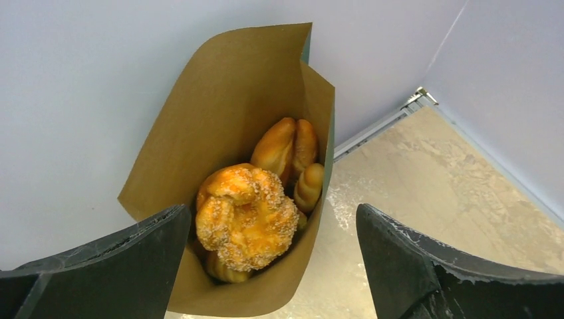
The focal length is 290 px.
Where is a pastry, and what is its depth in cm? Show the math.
Location: (247, 216)
Endpoints: (216, 171), (271, 262)
Apparent size = sqrt((271 - 216)^2 + (262 - 171)^2) = 106 px
True size: about 12.4 cm
Distance = focal length * true size / apparent size = 290 * 12.4 / 106 = 33.9 cm
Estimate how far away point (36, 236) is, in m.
0.323
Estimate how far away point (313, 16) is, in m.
0.303
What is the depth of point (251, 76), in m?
0.307
